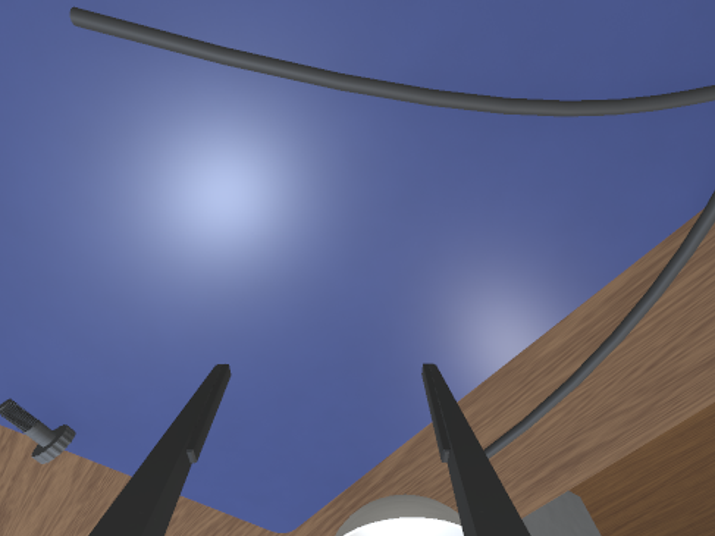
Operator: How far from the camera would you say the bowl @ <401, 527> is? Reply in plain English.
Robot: Its depth is about 32.7 centimeters.
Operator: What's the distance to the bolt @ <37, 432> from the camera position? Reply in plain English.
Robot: Depth: 24.1 centimeters.
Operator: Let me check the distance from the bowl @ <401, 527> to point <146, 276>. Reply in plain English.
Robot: 29.8 centimeters
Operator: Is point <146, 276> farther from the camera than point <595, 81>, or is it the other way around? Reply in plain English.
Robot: Point <146, 276> sits farther back.
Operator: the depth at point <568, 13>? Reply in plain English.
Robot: About 15.1 centimeters from the camera.
